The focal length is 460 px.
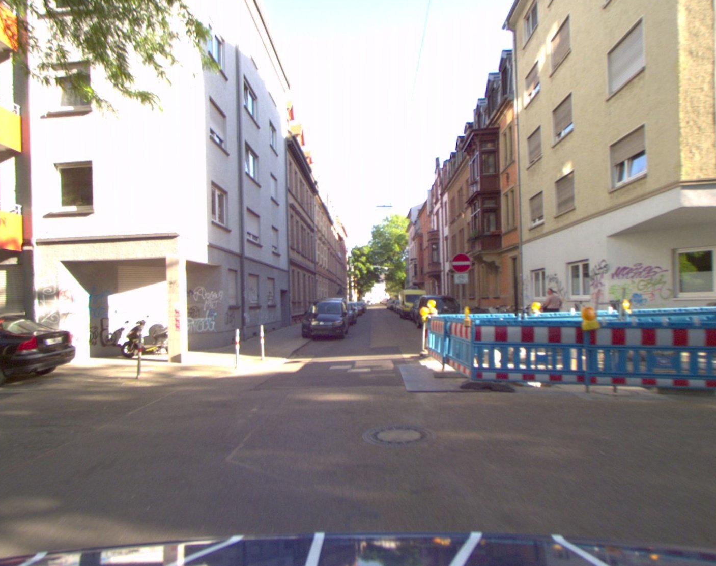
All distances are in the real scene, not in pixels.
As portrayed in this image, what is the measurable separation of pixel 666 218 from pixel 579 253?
193 inches

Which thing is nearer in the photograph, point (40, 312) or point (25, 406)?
point (25, 406)

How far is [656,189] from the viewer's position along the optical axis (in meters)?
12.2

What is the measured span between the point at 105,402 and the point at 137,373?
3.16 metres

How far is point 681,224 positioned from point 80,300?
50.3 feet

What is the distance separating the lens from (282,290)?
25163 millimetres

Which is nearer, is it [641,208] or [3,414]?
[3,414]

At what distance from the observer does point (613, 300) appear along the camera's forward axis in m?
14.4

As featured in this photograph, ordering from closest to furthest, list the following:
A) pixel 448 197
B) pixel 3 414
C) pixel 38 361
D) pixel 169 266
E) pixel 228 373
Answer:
pixel 3 414 < pixel 38 361 < pixel 228 373 < pixel 169 266 < pixel 448 197

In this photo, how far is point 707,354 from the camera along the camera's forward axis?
699 centimetres

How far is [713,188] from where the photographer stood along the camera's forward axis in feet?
36.1

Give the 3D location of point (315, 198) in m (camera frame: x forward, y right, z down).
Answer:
(41.13, -4.08, -7.40)

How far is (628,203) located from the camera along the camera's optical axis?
530 inches

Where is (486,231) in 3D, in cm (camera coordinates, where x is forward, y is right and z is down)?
(2998, 783, -314)

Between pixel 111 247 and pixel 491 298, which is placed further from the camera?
pixel 491 298

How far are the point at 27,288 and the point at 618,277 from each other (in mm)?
16812

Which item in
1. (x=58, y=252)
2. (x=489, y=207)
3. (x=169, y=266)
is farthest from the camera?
(x=489, y=207)

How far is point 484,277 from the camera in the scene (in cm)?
3091

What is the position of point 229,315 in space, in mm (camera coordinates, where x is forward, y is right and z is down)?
(15919, -4620, 1168)

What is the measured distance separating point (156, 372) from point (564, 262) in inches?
575

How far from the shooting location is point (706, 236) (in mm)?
12766

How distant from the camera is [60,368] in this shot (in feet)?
31.1

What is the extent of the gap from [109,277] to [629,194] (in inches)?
583
